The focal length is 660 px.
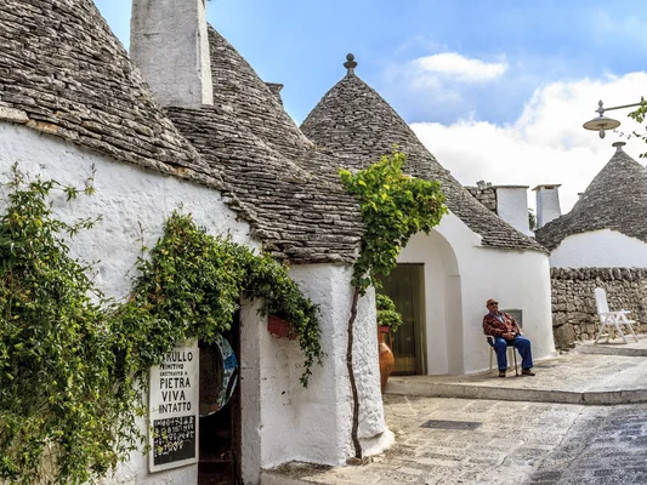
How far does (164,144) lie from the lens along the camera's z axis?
545 centimetres

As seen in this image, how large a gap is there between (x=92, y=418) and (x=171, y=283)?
120cm

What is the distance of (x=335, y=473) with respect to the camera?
19.2ft

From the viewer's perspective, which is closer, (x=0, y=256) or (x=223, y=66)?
(x=0, y=256)

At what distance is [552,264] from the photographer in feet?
74.3

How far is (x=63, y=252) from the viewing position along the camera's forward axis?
171 inches

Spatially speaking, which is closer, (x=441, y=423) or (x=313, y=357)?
(x=313, y=357)

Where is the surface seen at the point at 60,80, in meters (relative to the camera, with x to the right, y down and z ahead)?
(-1.97, -1.21, 4.95)

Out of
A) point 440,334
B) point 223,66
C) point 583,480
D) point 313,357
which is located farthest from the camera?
point 440,334

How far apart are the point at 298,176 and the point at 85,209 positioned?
10.1 feet

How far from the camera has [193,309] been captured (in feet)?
17.2

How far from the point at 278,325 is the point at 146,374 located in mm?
1400

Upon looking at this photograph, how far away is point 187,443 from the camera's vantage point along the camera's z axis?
5492 mm

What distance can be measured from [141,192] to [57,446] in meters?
1.93

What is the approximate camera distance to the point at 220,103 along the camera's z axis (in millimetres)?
8355

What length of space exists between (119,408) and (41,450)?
747 mm

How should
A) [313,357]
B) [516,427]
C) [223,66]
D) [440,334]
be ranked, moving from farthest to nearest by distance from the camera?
[440,334]
[223,66]
[516,427]
[313,357]

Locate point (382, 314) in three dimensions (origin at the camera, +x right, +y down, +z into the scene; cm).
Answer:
(84, 102, 929)

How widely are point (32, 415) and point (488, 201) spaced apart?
44.7 ft

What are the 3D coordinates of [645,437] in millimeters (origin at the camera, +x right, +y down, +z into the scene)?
(3108, 1882, 6280)

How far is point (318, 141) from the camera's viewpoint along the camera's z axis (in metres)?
13.1

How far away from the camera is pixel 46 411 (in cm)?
405
